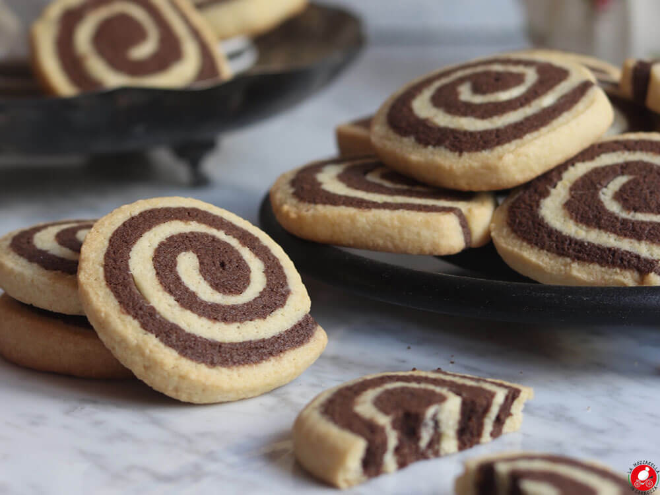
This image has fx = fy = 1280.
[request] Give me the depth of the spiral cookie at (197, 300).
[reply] 29.5 centimetres.
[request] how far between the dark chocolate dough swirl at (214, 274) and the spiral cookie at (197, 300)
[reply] 1.0 centimetres.
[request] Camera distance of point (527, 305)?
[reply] 29.1 centimetres.
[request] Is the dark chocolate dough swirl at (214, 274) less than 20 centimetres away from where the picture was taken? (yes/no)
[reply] No.
